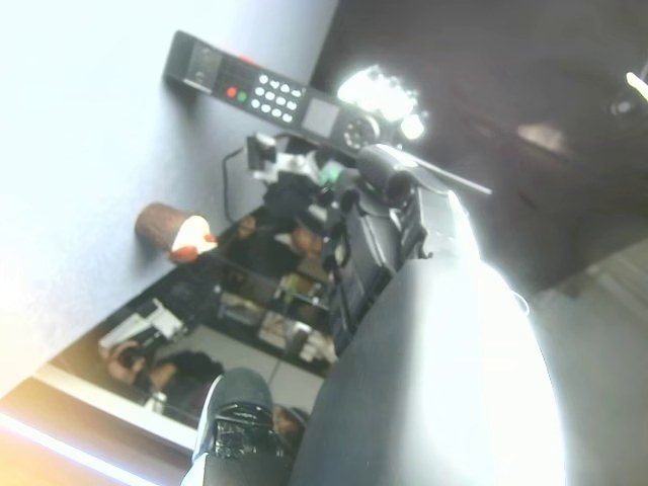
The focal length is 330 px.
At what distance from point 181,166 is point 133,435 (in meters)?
0.417

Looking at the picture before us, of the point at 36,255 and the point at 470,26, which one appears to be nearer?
the point at 36,255

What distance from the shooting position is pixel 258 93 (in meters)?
0.299

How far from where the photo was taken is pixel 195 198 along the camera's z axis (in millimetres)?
482

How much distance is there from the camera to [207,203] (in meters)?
0.524

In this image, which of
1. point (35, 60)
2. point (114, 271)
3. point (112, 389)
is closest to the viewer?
point (35, 60)

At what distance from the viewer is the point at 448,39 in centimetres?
67.5

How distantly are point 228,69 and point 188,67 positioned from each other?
38 millimetres

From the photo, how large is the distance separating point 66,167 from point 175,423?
0.462m

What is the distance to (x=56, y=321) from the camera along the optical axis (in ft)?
1.048

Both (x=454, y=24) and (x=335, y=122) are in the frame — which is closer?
(x=335, y=122)

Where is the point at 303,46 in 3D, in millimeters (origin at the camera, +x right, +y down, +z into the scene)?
(-80, -389, 607)

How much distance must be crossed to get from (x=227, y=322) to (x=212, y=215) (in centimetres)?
25.0

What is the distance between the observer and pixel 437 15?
0.654m

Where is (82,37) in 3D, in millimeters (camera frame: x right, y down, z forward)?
(-174, -146, 214)

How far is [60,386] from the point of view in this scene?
528 mm

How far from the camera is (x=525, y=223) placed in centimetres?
87.9

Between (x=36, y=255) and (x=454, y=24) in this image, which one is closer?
(x=36, y=255)

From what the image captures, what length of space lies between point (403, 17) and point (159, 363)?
817 mm

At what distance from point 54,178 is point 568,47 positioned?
2.712 feet

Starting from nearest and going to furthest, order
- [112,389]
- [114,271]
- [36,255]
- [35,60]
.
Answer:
[35,60] → [36,255] → [114,271] → [112,389]

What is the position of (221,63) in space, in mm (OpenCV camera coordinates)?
(-112, -175, 296)

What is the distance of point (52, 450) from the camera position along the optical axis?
45.0cm
